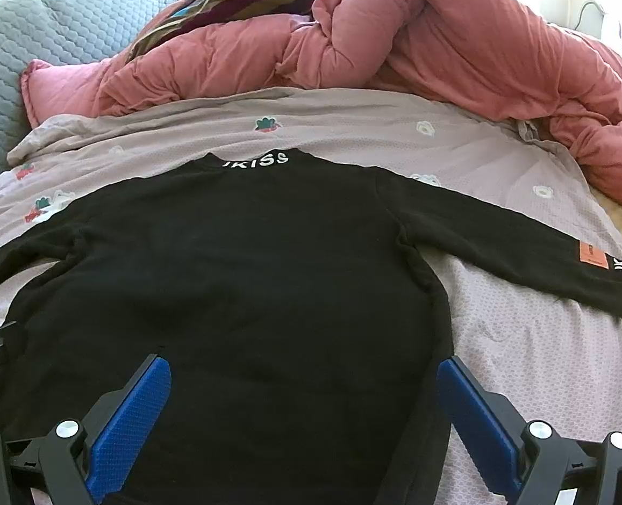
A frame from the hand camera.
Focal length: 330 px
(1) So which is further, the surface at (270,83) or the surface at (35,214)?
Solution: The surface at (270,83)
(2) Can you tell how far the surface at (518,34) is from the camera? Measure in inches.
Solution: Approx. 14.6 inches
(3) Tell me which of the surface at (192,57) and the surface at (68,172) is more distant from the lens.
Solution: The surface at (192,57)
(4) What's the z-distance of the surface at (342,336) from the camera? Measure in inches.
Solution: Approx. 9.0 inches
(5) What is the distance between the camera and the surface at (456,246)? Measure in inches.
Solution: Approx. 11.5 inches
